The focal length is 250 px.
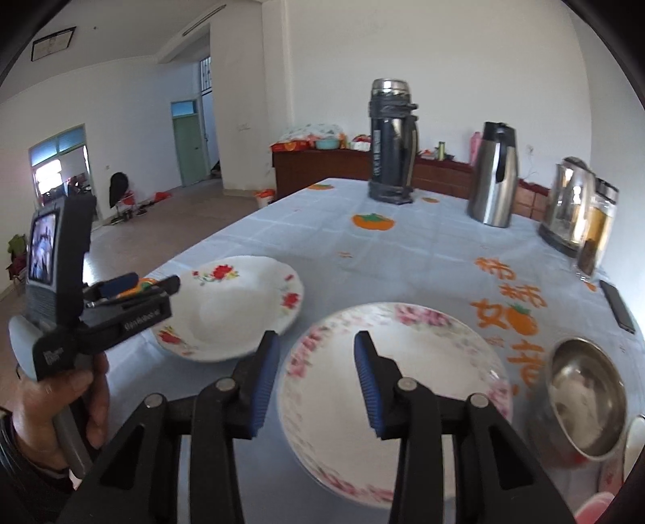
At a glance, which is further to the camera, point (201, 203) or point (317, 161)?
point (201, 203)

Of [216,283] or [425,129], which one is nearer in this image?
[216,283]

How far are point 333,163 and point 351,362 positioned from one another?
2432 mm

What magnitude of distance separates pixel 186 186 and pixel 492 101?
6135 mm

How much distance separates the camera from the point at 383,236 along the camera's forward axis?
42.7cm

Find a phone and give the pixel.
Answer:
(617, 306)

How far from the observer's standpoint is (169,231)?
2.75 m

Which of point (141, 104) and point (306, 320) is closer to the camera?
point (306, 320)

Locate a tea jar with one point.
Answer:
(597, 238)

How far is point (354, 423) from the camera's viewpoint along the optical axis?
15.9 centimetres

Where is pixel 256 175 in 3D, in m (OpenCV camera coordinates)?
(-0.866, -1.490, 3.366)

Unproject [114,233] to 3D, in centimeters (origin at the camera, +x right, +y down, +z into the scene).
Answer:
(-332.4, -71.4, 305.6)

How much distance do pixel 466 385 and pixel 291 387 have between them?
14.4cm

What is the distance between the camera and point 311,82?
2.28m

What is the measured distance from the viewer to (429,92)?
1.75 m

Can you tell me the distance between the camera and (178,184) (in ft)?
16.05

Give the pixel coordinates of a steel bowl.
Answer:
(585, 399)

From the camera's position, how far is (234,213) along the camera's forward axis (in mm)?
3035

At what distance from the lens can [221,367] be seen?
8.25 inches

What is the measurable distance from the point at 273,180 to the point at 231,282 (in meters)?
3.27
